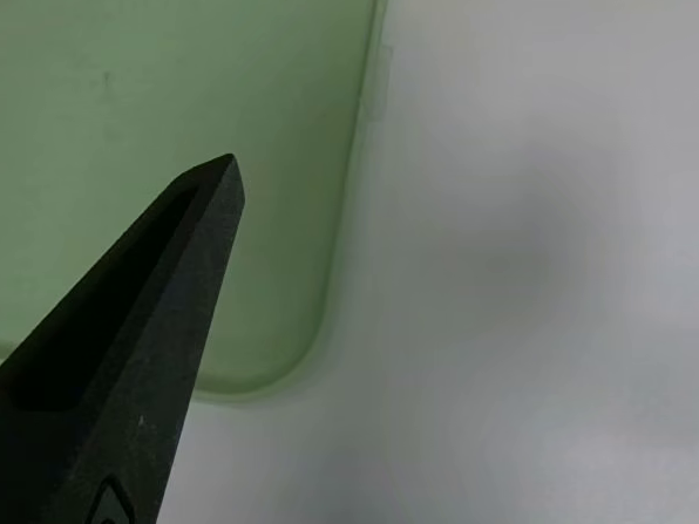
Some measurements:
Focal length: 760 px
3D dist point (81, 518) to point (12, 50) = 11.5 in.
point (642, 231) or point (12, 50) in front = Point (642, 231).
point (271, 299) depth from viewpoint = 11.3 in.
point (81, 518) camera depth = 2.9 in.
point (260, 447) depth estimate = 11.0 in.
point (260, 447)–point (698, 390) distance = 6.1 in.
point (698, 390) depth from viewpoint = 9.9 in.
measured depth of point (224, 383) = 11.2 in.
